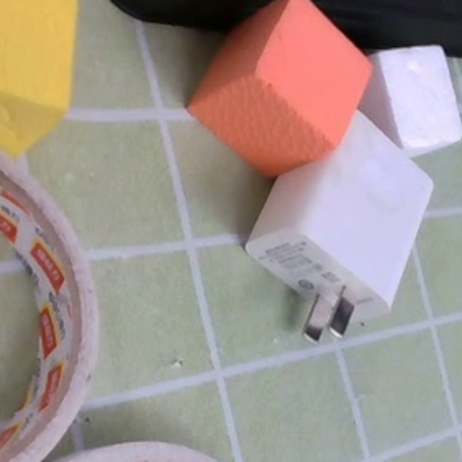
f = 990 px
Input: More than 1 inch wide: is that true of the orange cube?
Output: Yes
